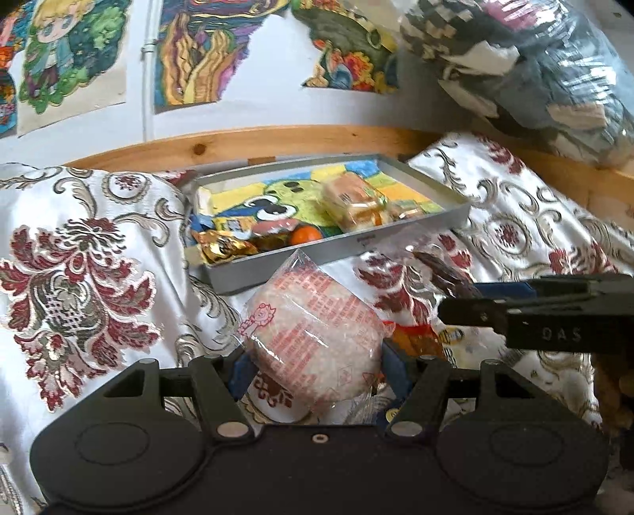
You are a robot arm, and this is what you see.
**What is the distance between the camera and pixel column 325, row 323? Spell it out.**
one hundred forty-one millimetres

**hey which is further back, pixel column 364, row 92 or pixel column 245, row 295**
pixel column 364, row 92

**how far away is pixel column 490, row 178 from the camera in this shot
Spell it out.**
four hundred ten millimetres

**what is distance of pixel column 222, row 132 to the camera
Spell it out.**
four hundred thirty-three millimetres

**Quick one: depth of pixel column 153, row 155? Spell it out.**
three hundred ninety-six millimetres

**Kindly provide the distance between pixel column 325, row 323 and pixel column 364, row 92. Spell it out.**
six hundred three millimetres

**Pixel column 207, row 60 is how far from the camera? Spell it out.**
four hundred fourteen millimetres

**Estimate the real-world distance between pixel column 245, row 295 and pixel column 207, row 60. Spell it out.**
four hundred fifty-three millimetres

